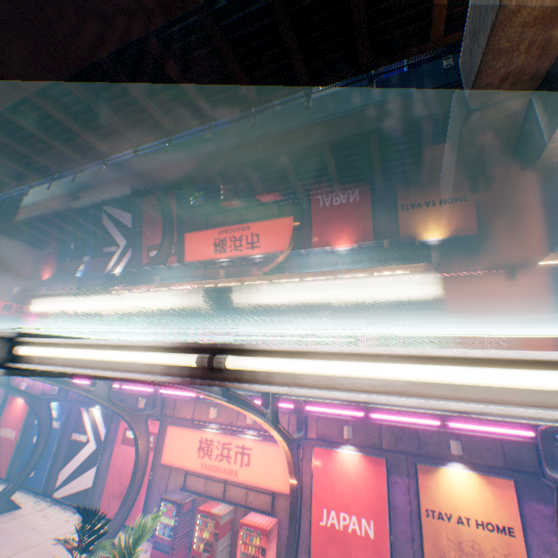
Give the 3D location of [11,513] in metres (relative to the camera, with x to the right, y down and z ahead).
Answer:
(-12.56, 11.05, 13.12)

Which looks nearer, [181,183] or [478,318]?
[181,183]

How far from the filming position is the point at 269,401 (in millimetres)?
7777

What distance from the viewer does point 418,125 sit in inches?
389

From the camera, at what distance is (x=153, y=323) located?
44719mm

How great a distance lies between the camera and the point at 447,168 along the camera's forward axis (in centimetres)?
984

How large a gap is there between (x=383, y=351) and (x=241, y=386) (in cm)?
84

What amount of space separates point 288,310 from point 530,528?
28.8 m

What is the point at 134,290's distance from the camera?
2633cm

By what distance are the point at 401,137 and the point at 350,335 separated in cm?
2488

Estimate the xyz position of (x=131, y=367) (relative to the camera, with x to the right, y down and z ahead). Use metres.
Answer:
(-1.14, 0.68, 2.14)

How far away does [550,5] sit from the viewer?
16.0 ft

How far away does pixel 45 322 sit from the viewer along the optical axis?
21672mm

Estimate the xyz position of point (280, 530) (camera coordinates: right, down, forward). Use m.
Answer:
(0.05, 9.33, 10.34)

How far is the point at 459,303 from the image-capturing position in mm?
18109

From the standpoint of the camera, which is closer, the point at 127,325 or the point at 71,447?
the point at 71,447

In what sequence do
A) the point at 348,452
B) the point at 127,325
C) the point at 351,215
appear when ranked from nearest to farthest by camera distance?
the point at 348,452 → the point at 351,215 → the point at 127,325

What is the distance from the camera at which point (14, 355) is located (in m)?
2.76

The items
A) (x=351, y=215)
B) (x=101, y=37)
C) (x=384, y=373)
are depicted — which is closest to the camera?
(x=384, y=373)

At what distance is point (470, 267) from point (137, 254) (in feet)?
62.9

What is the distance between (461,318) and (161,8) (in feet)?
68.2

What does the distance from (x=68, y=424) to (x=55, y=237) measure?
1297cm
